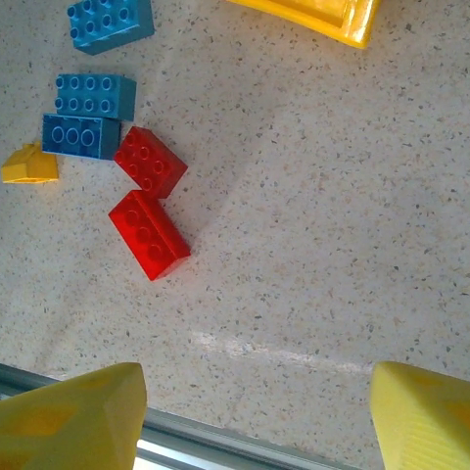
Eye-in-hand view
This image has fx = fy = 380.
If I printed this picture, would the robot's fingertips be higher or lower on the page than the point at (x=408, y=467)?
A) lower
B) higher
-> B) higher
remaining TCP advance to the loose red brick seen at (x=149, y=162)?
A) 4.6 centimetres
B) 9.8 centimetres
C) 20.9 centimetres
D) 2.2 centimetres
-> C) 20.9 centimetres
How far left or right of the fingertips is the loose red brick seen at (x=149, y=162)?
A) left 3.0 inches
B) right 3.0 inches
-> A) left 3.0 inches
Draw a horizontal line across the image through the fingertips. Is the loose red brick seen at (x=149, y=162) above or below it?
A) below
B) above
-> B) above
